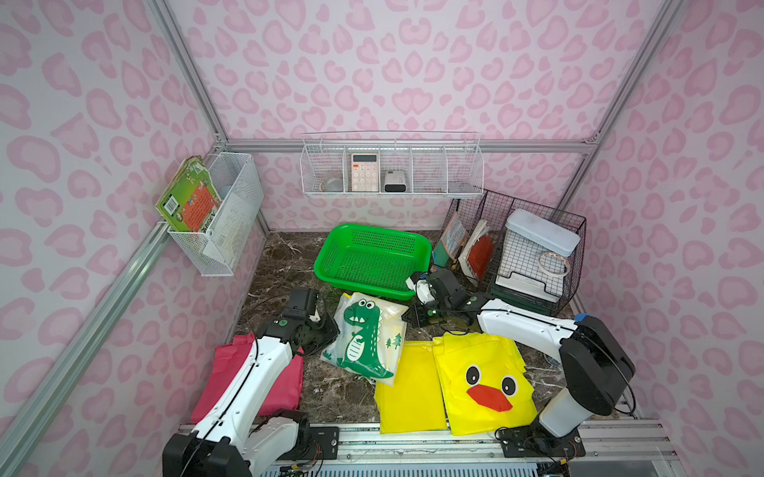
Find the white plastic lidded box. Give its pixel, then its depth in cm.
(534, 250), 88.7 cm
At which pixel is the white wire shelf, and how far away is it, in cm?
(350, 163), 95.0 cm
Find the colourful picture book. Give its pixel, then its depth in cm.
(454, 236), 110.5 cm
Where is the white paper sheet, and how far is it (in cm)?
(227, 238), 83.7 cm
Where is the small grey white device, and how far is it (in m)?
(394, 182), 0.937 m
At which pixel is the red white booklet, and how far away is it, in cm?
(475, 260), 103.3 cm
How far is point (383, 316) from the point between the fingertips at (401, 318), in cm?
5.3
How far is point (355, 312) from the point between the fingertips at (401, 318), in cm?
13.2
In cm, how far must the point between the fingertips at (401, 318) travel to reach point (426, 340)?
13.5
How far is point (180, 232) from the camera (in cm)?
69.8
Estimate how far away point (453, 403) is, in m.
0.800
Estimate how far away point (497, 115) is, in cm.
92.3
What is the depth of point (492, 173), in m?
1.077
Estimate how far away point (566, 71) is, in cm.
82.5
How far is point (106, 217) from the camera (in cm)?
59.5
